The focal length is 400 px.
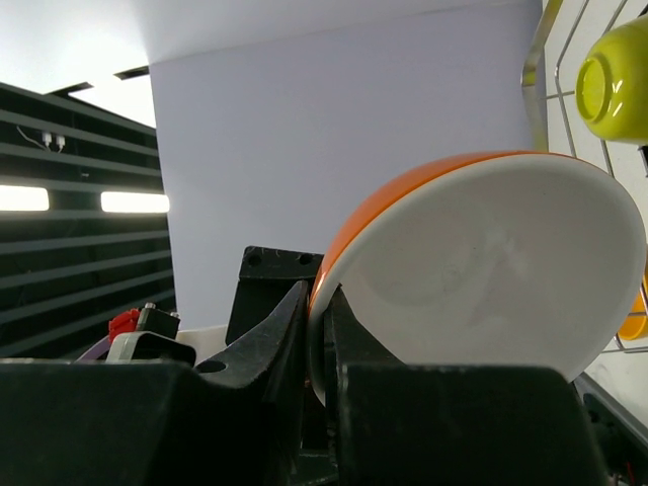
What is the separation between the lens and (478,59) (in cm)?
82.2

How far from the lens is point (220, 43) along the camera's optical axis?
884 millimetres

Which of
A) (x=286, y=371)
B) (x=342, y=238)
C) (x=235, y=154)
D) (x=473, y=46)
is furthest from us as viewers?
(x=235, y=154)

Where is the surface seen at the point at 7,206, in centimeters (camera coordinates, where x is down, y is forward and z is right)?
(-19.2, 217.6, -179.3)

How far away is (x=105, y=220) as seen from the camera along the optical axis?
2847mm

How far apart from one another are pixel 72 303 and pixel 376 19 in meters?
2.75

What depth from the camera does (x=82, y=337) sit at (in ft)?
9.07

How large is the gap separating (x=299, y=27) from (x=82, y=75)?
1.893 feet

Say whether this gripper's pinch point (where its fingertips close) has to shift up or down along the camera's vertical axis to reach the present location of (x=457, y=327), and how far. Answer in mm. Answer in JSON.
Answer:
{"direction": "down", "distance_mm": 21}

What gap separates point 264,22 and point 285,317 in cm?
85.5

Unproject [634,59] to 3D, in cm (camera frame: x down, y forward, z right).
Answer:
(-14.5, 31.4, 24.1)

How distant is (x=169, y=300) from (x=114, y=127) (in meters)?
1.56

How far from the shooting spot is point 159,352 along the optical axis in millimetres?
226

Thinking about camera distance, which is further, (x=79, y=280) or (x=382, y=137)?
(x=79, y=280)

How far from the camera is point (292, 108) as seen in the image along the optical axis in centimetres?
90.2

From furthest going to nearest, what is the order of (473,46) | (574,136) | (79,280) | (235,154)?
(79,280) > (235,154) > (473,46) > (574,136)

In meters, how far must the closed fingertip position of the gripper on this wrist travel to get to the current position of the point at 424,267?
0.05

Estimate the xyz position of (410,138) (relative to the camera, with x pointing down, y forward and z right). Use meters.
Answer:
(-0.222, 0.860, 0.170)

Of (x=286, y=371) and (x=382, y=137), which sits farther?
(x=382, y=137)

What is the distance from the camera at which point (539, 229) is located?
0.15m

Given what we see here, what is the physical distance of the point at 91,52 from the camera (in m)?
0.87

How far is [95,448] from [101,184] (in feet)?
10.31

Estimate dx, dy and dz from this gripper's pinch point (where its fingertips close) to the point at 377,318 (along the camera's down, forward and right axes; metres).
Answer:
(0.016, 0.026, 0.025)

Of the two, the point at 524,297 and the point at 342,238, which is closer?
the point at 342,238

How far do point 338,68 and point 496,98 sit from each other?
34.2 centimetres

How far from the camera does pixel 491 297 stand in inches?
6.93

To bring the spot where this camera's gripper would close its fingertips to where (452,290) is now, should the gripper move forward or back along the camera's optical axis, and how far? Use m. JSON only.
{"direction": "forward", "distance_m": 0.030}
